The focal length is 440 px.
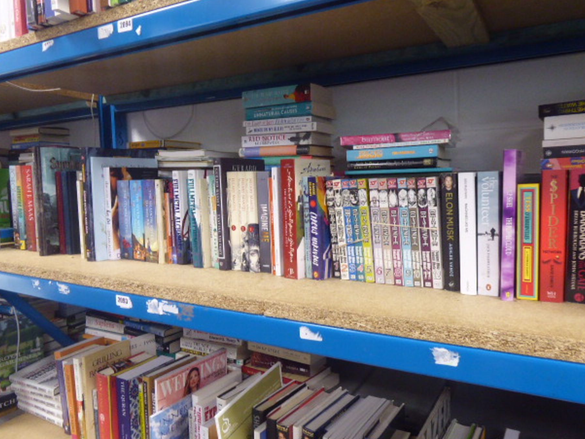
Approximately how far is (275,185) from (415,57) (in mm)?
501

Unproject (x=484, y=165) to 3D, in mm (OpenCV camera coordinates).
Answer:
(434, -123, 1006)

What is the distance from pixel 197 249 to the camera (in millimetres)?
913

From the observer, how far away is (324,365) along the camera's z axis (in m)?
1.09

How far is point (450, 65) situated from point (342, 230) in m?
0.50

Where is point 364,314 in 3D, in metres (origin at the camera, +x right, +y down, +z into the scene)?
(0.10, 0.13, 0.59)

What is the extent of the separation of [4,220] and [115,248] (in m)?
0.63

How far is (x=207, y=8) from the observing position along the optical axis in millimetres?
690

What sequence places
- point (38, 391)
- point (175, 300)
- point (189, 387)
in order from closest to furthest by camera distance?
point (175, 300) → point (189, 387) → point (38, 391)

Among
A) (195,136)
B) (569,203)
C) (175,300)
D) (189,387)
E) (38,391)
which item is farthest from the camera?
(195,136)

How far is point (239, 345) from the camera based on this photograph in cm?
111

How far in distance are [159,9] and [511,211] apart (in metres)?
0.64

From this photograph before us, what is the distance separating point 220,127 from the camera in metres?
1.39

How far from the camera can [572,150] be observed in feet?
2.35

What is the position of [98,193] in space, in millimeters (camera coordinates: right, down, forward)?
(-454, -62, 1028)

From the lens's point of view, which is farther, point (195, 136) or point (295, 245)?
point (195, 136)

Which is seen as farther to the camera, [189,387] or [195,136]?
[195,136]

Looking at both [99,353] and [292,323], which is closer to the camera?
[292,323]

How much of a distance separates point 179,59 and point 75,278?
56cm

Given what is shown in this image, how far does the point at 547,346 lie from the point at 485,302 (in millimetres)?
145

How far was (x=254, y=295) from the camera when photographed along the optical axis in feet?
2.30

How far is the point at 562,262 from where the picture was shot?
0.60m

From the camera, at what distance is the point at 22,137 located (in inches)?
70.2
